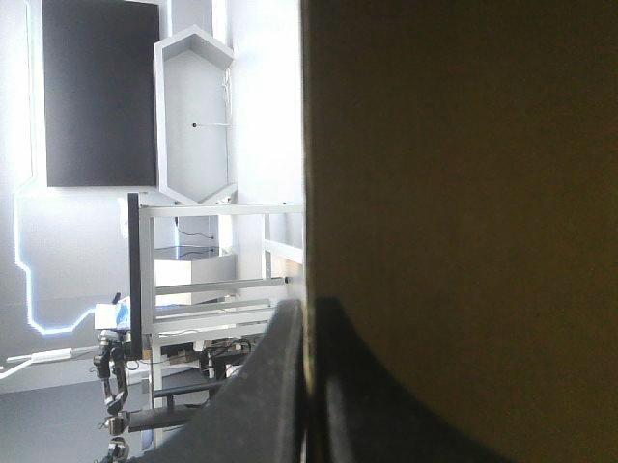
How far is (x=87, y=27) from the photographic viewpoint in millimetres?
4372

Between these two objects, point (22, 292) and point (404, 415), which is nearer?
point (404, 415)

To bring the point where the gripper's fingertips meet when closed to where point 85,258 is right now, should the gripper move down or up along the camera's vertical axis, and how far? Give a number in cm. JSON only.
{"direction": "down", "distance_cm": 43.7}

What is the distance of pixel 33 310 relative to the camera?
4.288 meters

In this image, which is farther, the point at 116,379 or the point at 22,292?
the point at 22,292

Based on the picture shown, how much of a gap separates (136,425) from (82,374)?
9.437ft

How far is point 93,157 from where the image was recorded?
14.541 ft

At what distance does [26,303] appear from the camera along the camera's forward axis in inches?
168.22

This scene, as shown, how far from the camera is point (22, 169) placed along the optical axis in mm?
4238

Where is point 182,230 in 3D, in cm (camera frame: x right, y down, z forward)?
(-132.6, 24.3, 515.4)

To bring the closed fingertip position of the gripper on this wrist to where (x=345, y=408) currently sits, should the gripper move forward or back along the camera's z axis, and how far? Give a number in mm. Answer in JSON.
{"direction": "back", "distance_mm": 49}

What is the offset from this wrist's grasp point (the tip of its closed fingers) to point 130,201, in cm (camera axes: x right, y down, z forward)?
(-75.7, -6.0, 196.1)

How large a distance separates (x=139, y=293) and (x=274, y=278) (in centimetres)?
145.8

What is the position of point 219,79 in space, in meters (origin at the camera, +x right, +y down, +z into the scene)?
(-0.828, -1.245, 4.645)

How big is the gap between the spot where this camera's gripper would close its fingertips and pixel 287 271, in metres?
3.219

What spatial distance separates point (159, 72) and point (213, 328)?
9.085ft

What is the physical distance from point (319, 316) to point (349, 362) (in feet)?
0.064

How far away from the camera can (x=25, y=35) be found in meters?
4.216

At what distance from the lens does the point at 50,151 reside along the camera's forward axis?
434.4 cm

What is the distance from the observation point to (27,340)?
14.056ft

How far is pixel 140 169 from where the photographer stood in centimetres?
453.5

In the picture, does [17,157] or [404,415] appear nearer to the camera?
[404,415]

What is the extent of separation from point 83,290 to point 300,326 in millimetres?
4781

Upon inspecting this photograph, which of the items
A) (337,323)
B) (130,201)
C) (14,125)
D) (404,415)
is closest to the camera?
(404,415)

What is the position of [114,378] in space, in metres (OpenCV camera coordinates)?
(-0.947, 0.852, 2.396)

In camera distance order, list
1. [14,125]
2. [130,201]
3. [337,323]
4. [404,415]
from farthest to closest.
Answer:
[14,125] > [130,201] > [337,323] > [404,415]

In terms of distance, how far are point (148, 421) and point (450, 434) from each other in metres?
2.355
